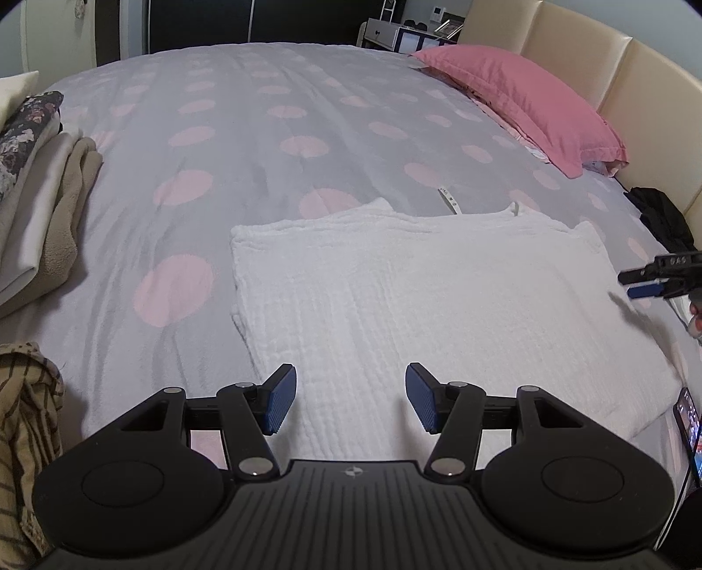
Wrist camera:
**Question:** From this vantage point, how far off is the pink pillow at (522, 101) (inches)? Number only.
**Answer:** 25.9

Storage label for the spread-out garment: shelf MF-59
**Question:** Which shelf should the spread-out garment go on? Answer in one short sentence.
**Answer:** It should go on shelf MF-59.

**Question:** What's the distance from my viewpoint to the white crinkled garment at (421, 303) (inches)? Number only.
**Answer:** 10.6

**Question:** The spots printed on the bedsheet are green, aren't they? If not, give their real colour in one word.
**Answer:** Pink

**Question:** the depth at pixel (127, 159) (inches)? Number only.
**Answer:** 12.7

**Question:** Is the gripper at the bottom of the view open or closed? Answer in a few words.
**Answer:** It is open.

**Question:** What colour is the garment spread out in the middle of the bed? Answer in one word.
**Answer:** White

**Question:** Which one's nearer, pixel (596, 207) or pixel (159, 344)?
**Answer:** pixel (159, 344)

